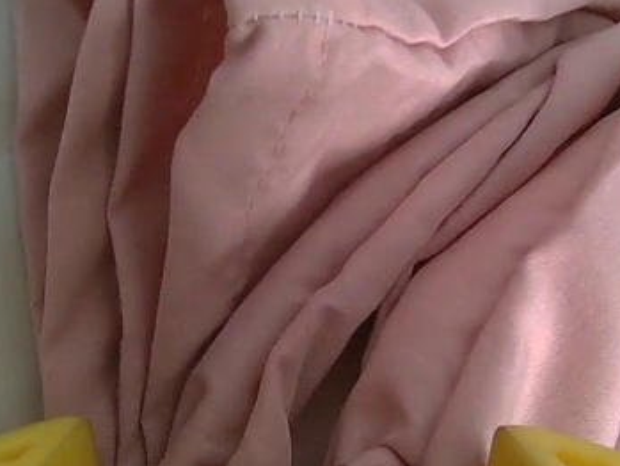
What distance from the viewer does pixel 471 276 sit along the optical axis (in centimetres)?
11.3

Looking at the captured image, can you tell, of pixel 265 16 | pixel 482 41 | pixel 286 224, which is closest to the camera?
pixel 265 16

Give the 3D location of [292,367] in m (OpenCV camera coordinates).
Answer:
(-0.003, 0.019, 0.102)

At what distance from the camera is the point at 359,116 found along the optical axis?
0.358 feet

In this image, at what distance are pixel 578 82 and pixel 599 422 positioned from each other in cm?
6.3

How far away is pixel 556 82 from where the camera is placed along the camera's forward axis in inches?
5.30

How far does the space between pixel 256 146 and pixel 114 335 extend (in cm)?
3.5

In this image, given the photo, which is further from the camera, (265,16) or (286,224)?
(286,224)

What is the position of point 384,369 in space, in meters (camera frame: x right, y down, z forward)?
(0.011, 0.020, 0.107)

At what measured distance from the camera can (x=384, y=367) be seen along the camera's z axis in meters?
0.107

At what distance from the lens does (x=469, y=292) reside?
0.111m

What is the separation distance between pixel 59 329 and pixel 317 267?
39mm

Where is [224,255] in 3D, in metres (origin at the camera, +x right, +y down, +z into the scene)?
(-0.012, 0.003, 0.102)

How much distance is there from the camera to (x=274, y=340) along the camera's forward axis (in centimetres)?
10.5

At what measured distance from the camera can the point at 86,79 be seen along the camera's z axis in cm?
9.5

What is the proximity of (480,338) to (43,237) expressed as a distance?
66 millimetres

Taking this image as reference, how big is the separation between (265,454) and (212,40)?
2.32 inches

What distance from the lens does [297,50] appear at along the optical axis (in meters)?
0.094

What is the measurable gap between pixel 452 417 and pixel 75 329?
0.181ft

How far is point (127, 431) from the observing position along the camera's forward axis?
0.336 feet

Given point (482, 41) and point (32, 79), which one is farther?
point (482, 41)

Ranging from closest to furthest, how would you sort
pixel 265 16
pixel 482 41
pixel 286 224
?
1. pixel 265 16
2. pixel 286 224
3. pixel 482 41
